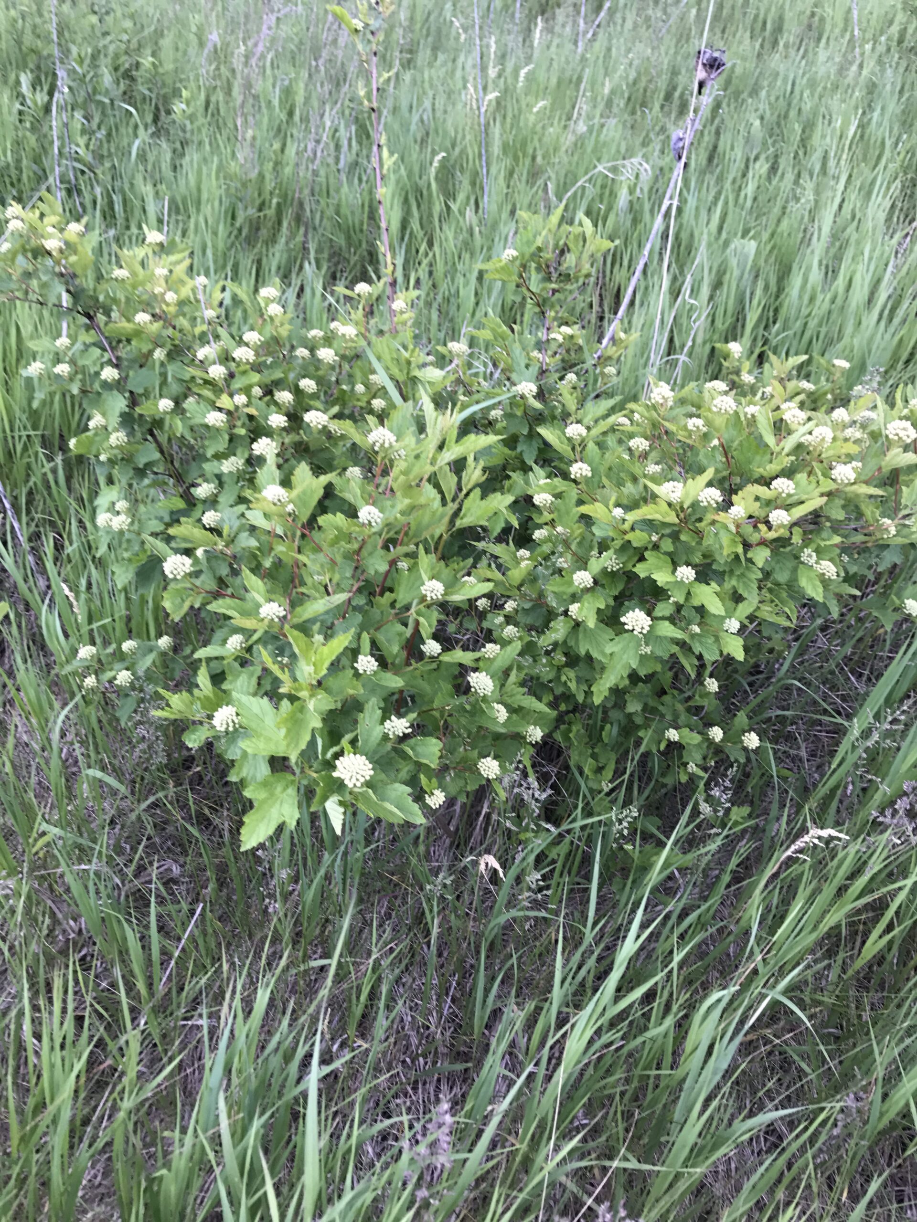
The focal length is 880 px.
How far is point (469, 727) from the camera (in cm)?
82.0
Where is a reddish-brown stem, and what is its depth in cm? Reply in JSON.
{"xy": [390, 562], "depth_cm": 77.2}
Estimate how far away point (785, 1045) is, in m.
0.861
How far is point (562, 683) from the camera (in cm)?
90.2
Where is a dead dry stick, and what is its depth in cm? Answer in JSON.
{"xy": [657, 220], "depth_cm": 118.7}
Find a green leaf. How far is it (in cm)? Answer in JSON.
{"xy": [269, 808], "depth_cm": 66.1}
